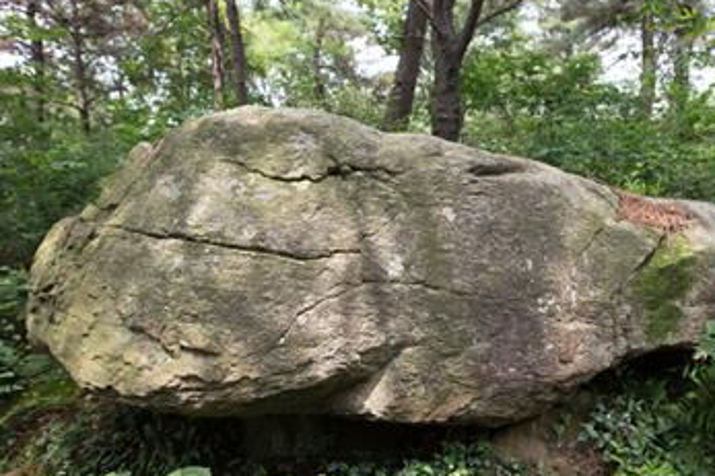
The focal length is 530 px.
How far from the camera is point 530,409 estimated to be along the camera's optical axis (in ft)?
8.30

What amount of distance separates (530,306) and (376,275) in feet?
2.55

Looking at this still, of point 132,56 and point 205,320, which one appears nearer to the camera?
point 205,320

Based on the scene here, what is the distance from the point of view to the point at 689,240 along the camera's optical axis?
2.76 meters

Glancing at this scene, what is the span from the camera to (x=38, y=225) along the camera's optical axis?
15.8ft

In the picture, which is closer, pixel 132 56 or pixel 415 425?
pixel 415 425

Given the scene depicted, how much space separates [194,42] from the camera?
11.4 metres

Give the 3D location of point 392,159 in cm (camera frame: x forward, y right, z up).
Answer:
(271, 20, 39)

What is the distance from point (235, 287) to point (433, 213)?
97 centimetres

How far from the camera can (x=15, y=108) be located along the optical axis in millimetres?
5443

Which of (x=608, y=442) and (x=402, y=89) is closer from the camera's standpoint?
(x=608, y=442)

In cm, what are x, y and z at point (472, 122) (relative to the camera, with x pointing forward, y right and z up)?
(771, 174, 167)

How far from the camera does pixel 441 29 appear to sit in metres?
4.30

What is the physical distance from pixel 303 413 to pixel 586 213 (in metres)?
1.78

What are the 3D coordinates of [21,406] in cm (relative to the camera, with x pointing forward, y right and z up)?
(337, -189, -99)

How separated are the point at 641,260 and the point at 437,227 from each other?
1170 mm

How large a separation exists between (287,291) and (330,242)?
31cm

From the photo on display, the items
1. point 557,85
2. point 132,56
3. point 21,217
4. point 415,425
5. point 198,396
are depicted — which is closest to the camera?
point 198,396

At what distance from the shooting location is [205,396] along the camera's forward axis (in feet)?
7.50

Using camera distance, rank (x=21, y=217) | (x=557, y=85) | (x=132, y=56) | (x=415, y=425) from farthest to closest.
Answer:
1. (x=132, y=56)
2. (x=557, y=85)
3. (x=21, y=217)
4. (x=415, y=425)

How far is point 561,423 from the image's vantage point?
268 cm

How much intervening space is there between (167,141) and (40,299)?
1.15 m

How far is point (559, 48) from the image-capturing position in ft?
43.8
